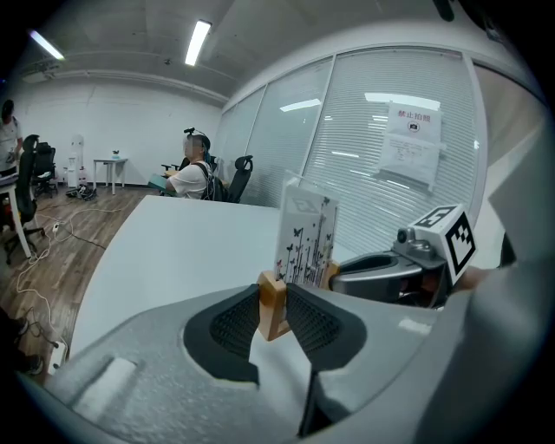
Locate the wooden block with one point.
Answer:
(x=271, y=305)
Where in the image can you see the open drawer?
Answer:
I can't spot any open drawer.
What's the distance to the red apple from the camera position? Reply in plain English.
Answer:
I don't see any red apple in this image.
